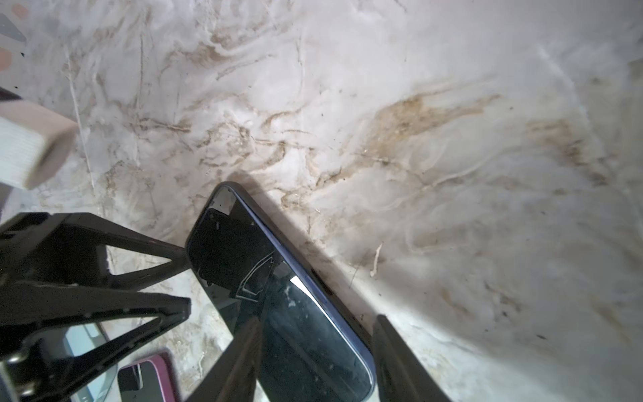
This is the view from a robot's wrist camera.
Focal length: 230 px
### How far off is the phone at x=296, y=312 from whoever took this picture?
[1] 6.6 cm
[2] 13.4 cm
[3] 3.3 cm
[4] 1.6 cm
[2] 13.4 cm

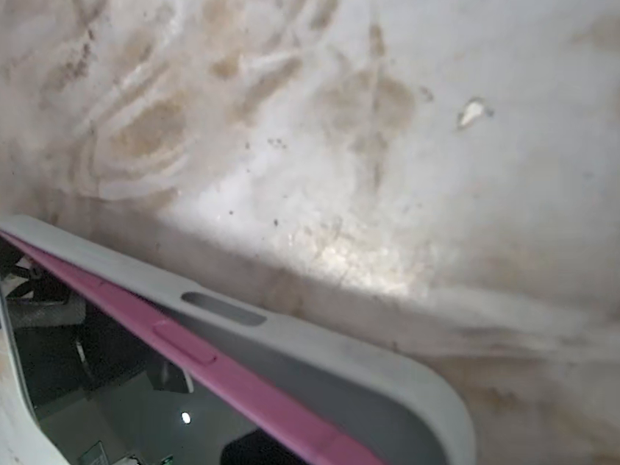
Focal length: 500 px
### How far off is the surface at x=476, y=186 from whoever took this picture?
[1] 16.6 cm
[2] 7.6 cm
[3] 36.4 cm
[2] 7.6 cm

